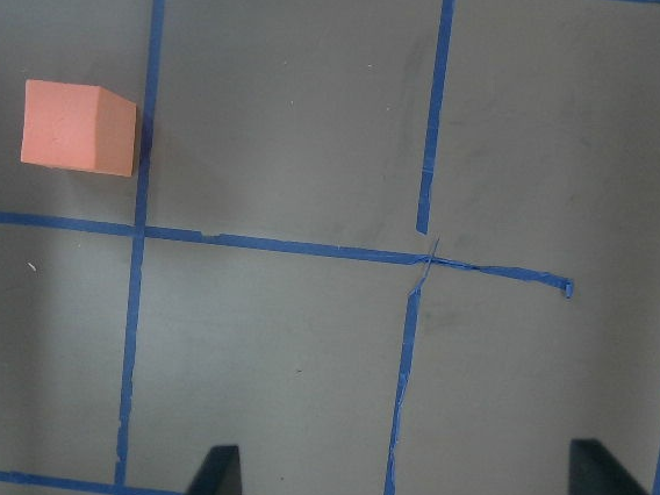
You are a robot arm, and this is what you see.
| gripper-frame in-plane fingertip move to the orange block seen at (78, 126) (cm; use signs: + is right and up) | -22.6, 13.3 |
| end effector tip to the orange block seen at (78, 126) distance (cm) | 36.6 |
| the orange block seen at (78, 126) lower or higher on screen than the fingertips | higher |
